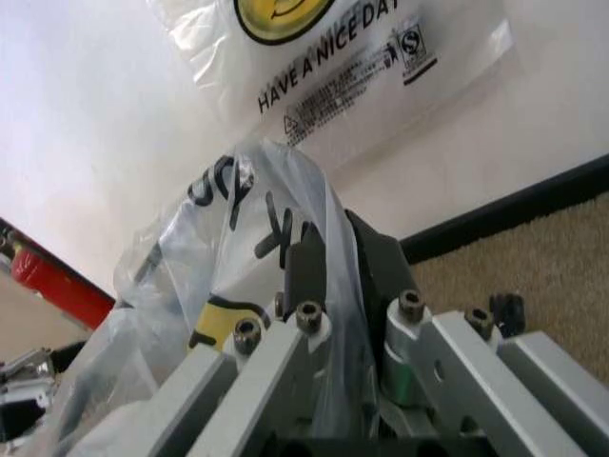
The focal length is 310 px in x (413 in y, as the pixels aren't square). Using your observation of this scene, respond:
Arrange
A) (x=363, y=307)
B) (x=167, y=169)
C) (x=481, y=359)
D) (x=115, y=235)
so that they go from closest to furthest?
(x=481, y=359) → (x=363, y=307) → (x=167, y=169) → (x=115, y=235)

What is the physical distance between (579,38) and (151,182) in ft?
2.010

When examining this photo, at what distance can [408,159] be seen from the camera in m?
0.441

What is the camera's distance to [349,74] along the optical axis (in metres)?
0.359

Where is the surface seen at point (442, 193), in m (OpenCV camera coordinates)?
(0.213, -0.042, 0.469)

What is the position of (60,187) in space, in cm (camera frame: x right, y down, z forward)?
(-47.5, -6.3, 59.7)

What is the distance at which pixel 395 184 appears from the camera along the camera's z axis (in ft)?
1.544

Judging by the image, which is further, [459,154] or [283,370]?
[459,154]

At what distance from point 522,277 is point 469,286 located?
0.071 metres

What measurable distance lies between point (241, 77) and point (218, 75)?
0.029 meters

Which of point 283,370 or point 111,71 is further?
point 111,71

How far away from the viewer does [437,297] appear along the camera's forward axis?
0.509 meters

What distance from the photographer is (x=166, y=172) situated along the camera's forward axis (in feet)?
1.736

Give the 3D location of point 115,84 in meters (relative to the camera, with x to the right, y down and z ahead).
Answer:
(-0.272, -0.159, 0.444)

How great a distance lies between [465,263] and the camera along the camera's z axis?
19.83 inches

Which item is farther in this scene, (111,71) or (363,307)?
(111,71)

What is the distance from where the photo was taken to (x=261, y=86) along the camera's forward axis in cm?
37.5

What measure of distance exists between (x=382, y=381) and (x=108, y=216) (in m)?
0.680

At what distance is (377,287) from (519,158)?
0.426 metres

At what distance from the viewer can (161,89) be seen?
1.428ft

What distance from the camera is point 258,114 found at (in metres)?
0.398

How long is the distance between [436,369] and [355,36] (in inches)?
12.45

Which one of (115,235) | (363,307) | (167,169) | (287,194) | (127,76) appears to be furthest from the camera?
(115,235)
